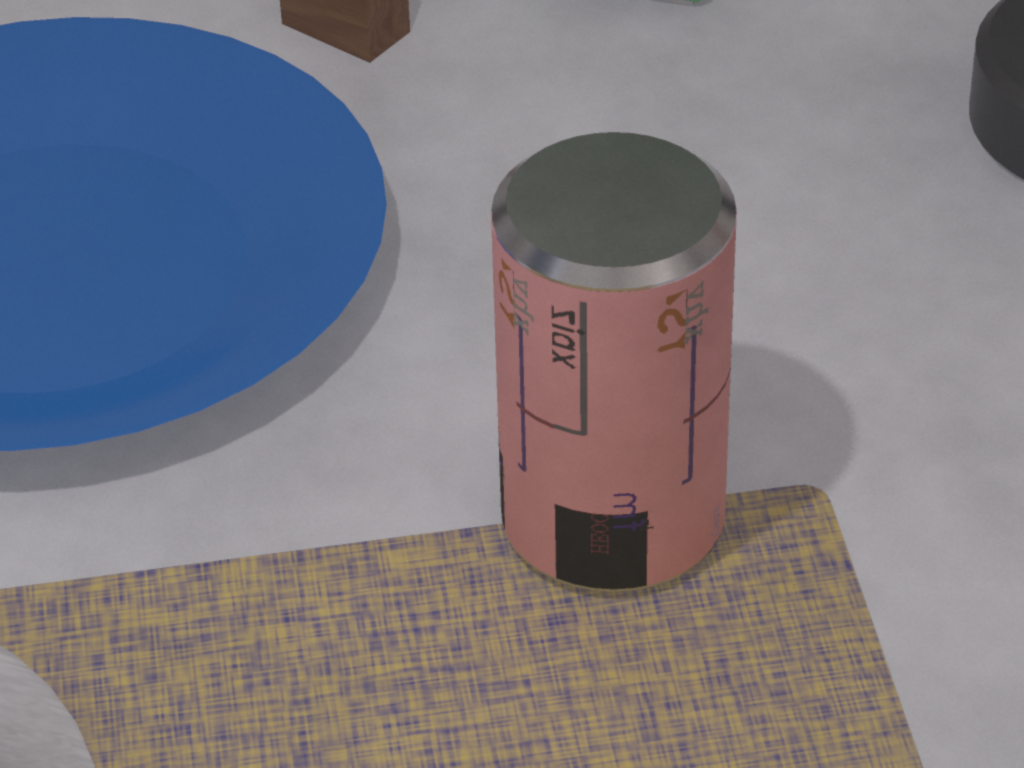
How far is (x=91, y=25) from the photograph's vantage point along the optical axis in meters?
1.028

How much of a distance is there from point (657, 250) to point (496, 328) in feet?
0.202

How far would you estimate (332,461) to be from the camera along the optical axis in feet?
2.942

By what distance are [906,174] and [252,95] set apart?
223 millimetres

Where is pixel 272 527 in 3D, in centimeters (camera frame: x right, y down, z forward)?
(-7.1, 4.3, 87.6)

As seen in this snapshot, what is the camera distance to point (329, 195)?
3.170 feet

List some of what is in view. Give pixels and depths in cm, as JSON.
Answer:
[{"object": "can", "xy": [613, 358], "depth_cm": 78.6}]

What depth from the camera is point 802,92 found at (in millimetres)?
1029

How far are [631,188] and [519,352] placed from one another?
54mm

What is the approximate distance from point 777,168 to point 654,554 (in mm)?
206

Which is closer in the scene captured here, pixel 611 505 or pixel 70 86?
pixel 611 505

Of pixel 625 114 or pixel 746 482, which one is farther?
pixel 625 114

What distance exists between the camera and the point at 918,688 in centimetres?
82.4

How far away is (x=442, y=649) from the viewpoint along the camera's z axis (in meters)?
0.837

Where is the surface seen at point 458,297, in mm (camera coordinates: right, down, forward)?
(-17, -28, 952)

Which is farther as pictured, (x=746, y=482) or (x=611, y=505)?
(x=746, y=482)

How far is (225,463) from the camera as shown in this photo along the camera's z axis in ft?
2.943

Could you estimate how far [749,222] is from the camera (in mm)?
977
